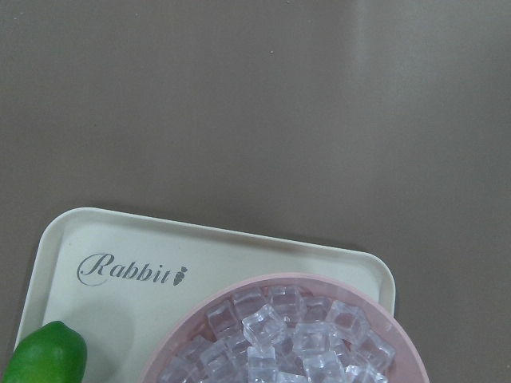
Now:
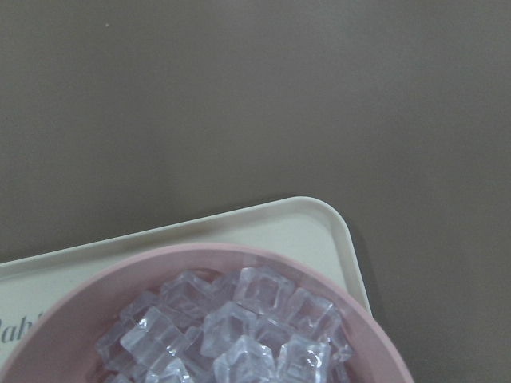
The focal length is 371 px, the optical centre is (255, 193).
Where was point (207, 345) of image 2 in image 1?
[299, 347]
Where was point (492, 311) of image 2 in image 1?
out of view
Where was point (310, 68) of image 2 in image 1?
[409, 158]
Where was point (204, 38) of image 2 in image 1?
[342, 100]
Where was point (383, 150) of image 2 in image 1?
[436, 242]
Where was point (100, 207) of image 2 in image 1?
[220, 200]
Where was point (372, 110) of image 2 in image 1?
[439, 209]
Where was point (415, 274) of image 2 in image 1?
[423, 339]
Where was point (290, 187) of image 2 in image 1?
[362, 242]
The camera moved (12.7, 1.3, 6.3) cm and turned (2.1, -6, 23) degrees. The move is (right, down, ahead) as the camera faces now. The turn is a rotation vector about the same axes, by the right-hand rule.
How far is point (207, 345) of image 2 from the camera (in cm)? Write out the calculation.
Same point in image 1: (299, 347)
Lens distortion: small
Without the rotation = (299, 347) rotated by (-2.1, 6, -23) degrees = (401, 328)
Shift in x = 401 − 207 = 194 px
Pixels from centre = 401 − 255 = 146 px
Depth = (focal length × move right − pixels from centre × move ahead) / shift = (371 × 12.7 − 146 × 6.3) / 194 = (4711.7 − 919.8) / 194 = 3791.9 / 194 = 19.5 cm
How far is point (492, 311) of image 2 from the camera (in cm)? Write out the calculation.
Same point in image 1: out of view, so can't triangulate
Depth by eye ≈ 26.9 cm
